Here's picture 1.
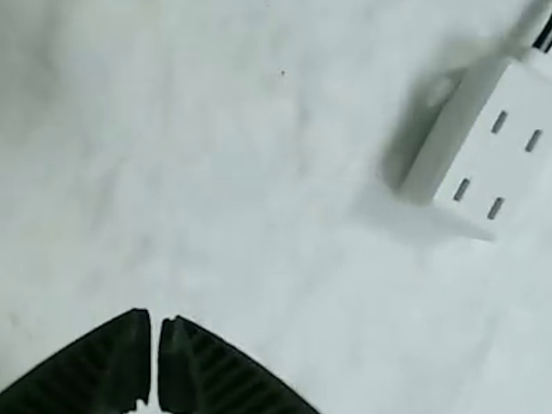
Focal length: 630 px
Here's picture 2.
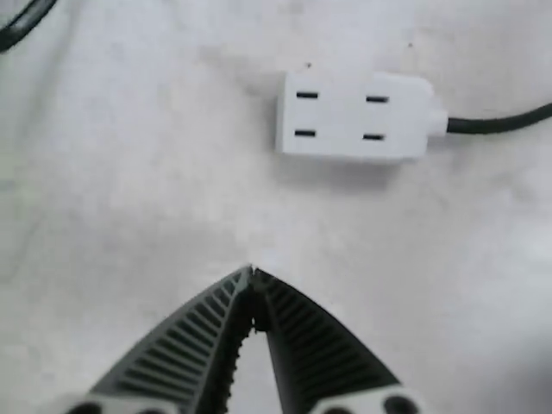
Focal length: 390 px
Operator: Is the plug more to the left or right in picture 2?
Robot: Right
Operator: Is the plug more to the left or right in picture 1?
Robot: Right
